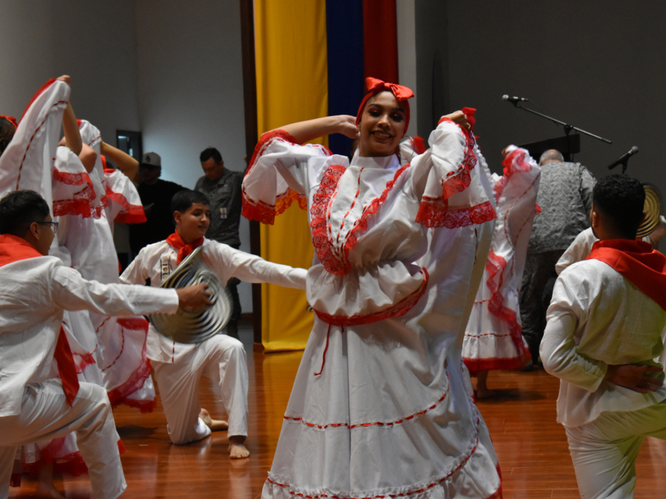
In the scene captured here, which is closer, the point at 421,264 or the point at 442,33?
the point at 421,264

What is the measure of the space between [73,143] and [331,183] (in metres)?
1.85

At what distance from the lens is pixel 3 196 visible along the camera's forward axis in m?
2.89

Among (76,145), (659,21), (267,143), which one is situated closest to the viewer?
(267,143)

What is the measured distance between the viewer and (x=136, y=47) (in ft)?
31.3

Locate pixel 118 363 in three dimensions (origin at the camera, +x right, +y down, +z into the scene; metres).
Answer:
(-1.20, 0.64, 4.19)

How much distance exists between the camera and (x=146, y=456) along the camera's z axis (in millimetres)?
3800

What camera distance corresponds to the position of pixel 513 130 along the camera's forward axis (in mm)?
9063

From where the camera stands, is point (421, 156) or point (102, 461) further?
point (102, 461)

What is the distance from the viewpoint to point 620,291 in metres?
2.20

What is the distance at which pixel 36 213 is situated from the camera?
2709 millimetres

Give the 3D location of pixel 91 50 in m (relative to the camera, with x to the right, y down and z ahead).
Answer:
(-2.72, -2.24, 8.43)

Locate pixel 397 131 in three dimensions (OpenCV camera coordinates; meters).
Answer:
(0.21, -0.38, 2.41)

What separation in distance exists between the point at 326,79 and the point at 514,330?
3.28m

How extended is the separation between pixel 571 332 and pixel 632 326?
0.20 meters

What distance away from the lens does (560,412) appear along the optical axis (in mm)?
2362

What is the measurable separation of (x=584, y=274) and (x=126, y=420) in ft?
11.1

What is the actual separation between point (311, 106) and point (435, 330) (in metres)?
4.96

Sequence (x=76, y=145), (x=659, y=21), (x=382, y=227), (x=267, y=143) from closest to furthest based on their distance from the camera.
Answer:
(x=382, y=227)
(x=267, y=143)
(x=76, y=145)
(x=659, y=21)

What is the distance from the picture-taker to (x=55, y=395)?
2.63 m

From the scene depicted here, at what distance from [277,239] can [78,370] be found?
3793mm

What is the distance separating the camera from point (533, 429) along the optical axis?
4055 mm
